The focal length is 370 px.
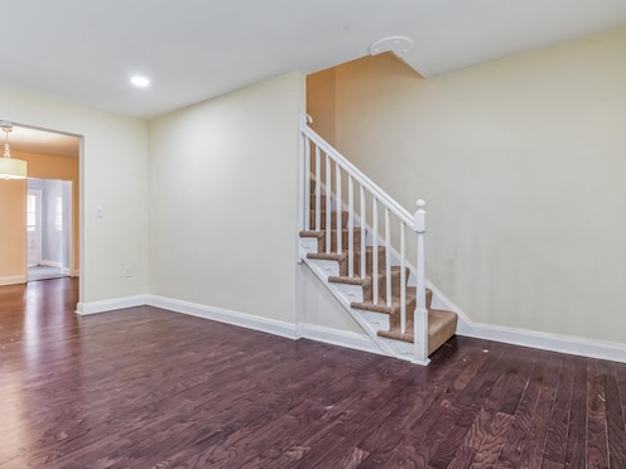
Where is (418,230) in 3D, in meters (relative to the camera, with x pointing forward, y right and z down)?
(2.67, 0.75, -0.03)

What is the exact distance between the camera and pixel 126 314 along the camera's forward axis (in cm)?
418

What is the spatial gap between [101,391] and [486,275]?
297 cm

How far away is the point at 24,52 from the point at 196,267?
239 centimetres

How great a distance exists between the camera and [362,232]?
2.91 metres

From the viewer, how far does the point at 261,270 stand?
3.54 metres

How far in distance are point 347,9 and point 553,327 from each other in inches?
109

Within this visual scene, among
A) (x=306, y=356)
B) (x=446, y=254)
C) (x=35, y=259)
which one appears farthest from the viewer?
(x=35, y=259)

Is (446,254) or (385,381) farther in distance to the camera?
(446,254)

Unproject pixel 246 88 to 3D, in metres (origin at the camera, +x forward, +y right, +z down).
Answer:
(3.62, -0.65, -1.43)

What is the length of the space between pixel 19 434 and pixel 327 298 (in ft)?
7.01

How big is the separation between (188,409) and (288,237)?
5.40ft

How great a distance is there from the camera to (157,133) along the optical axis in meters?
4.56

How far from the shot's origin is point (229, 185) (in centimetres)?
379

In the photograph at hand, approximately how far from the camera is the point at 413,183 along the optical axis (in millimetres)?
3579

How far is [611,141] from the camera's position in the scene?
269 cm

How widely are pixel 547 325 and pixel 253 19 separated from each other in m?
3.12

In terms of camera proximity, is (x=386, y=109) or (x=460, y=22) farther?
(x=386, y=109)

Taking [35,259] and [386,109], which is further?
[35,259]

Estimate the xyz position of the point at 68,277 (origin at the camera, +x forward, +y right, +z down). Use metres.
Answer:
(7.21, -4.75, 0.84)

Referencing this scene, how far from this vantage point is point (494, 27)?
2578 millimetres

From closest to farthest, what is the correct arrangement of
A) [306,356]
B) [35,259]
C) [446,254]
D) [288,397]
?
[288,397]
[306,356]
[446,254]
[35,259]

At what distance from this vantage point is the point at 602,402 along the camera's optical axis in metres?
2.09
